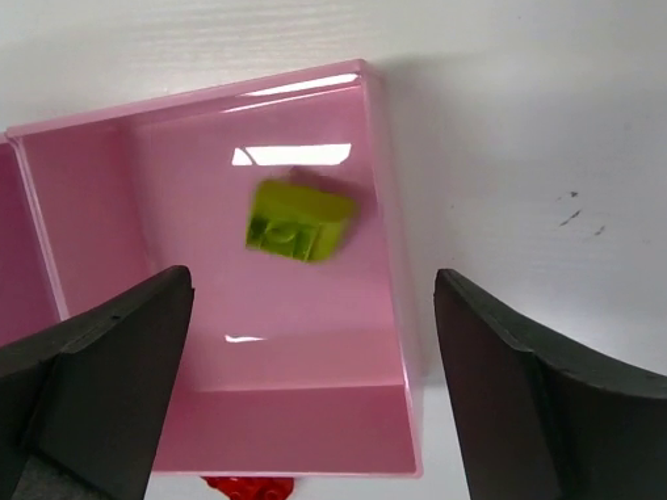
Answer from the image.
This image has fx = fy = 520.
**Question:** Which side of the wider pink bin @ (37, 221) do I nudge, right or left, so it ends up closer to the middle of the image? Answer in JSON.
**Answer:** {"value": "left"}

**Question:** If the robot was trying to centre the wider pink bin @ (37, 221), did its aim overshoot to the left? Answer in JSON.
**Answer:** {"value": "no"}

